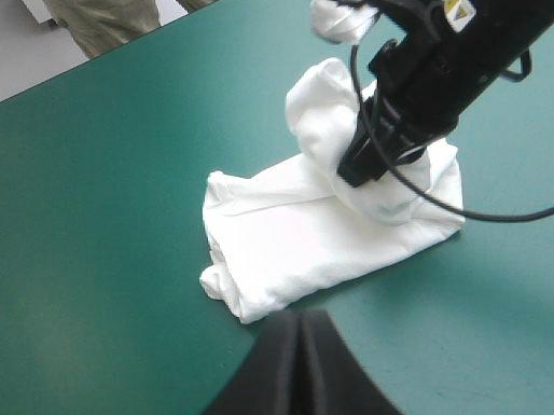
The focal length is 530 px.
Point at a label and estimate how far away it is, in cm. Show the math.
Location: (458, 8)
Edges: (446, 16), (470, 2)
Size in the image = √((470 - 446)² + (16 - 2)²) = 28 px
Actual size ≈ 1.7 cm
Depth = focal length × actual size / size in the image = 530 × 1.7 / 28 = 32.2 cm
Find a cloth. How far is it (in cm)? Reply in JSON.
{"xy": [291, 233], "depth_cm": 50.3}
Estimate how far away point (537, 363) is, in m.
0.425
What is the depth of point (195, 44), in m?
0.662
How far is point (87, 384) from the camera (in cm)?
47.4
